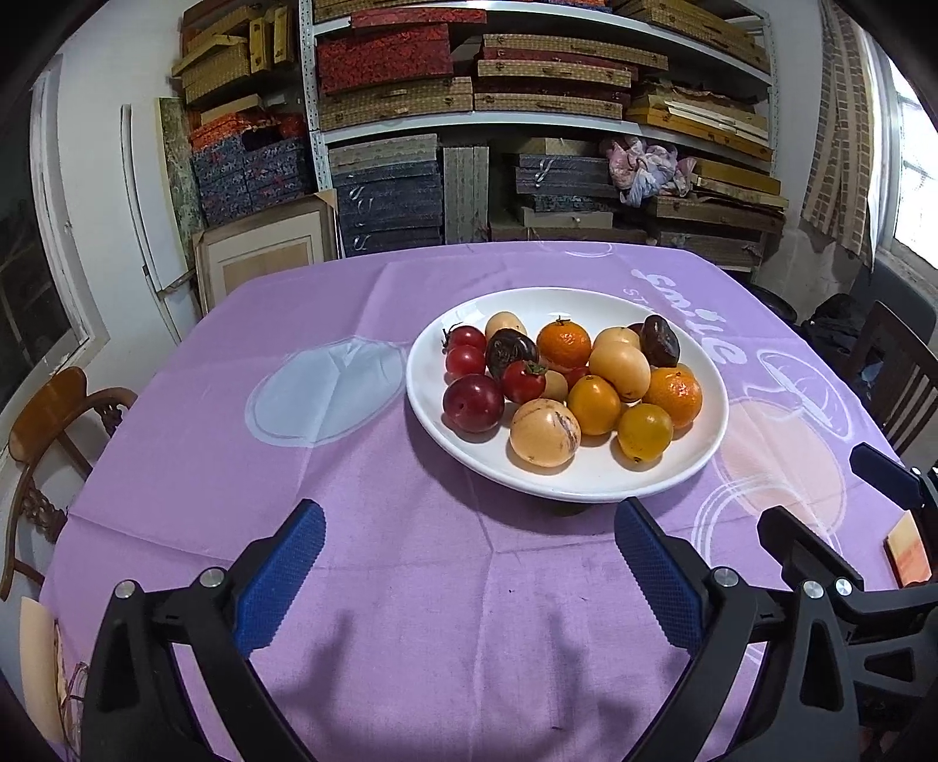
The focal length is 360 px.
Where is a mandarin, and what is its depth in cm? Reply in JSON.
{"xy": [675, 396], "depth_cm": 22.5}
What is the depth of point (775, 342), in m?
0.361
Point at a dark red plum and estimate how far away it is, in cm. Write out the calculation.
Location: (472, 402)
Edge pixels: (442, 404), (504, 404)
Size in the image = 504 − 442 = 62 px
Real size ≈ 4.1 cm
Depth = focal length × real size / size in the image = 360 × 4.1 / 62 = 23.8 cm
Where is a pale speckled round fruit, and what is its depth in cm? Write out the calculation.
Location: (544, 432)
Edge pixels: (509, 430), (581, 437)
Size in the image = √((581 − 509)² + (437 − 430)²) = 72 px
Real size ≈ 4.6 cm
Depth = focal length × real size / size in the image = 360 × 4.6 / 72 = 23.0 cm
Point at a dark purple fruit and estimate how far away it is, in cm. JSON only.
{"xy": [512, 350], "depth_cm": 26.5}
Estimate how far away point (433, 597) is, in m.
0.177
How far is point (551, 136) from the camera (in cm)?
108.5
